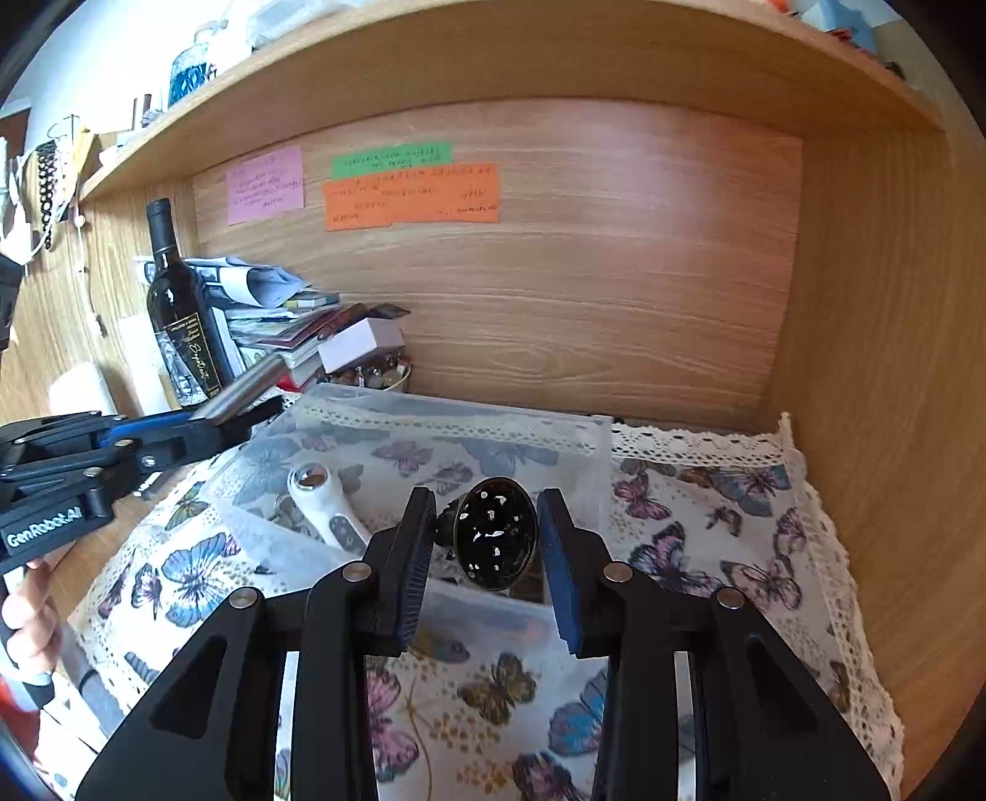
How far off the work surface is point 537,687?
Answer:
0.0 centimetres
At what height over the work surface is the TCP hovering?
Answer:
12.3 centimetres
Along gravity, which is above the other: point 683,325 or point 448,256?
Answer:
Point 448,256
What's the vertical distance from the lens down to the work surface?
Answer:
22.4 centimetres
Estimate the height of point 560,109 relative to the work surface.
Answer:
30.9 centimetres
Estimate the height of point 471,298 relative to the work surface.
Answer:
10.6 centimetres
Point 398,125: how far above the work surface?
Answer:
30.4 centimetres
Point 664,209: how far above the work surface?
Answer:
21.5 centimetres
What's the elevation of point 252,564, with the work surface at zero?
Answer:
0.0 centimetres
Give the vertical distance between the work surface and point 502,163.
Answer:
25.1 centimetres
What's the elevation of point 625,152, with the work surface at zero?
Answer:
26.9 centimetres
